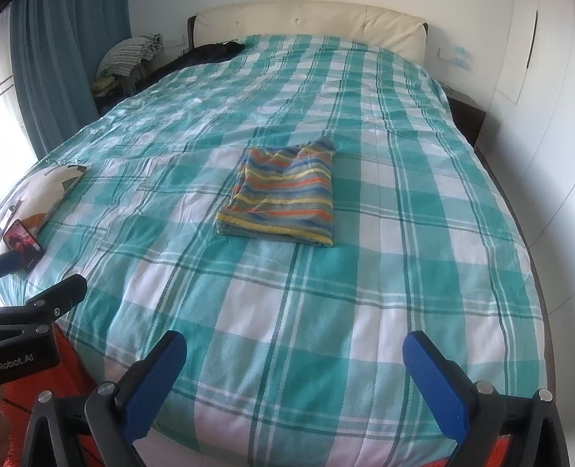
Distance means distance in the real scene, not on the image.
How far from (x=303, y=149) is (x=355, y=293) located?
1.125ft

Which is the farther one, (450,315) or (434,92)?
(434,92)

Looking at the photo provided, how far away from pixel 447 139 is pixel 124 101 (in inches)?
66.98

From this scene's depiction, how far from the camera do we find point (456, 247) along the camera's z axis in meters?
0.39

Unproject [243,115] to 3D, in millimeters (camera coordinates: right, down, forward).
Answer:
(-145, -396, 782)

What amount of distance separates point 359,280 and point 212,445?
0.33 m

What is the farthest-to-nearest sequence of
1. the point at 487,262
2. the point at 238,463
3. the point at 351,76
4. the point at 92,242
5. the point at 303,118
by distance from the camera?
the point at 351,76
the point at 303,118
the point at 92,242
the point at 487,262
the point at 238,463

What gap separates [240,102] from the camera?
0.91 m

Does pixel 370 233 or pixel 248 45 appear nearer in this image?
pixel 370 233

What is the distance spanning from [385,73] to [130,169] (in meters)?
1.35

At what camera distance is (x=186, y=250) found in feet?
1.35

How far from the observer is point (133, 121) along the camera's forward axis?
0.89m

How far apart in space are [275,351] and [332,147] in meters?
0.45

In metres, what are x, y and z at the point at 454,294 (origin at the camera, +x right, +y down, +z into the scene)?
(0.267, 0.092, 0.336)

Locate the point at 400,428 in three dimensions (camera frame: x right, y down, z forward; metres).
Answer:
(0.142, 0.239, 0.226)

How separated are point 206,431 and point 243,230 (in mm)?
316

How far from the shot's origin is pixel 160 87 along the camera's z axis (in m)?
1.31

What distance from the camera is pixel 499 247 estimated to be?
383mm

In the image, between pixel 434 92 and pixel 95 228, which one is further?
pixel 434 92

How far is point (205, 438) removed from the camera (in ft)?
0.82

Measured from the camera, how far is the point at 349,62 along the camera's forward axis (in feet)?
3.92

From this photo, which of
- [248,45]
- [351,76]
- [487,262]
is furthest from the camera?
[248,45]

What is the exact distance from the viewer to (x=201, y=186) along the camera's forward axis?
0.52 metres
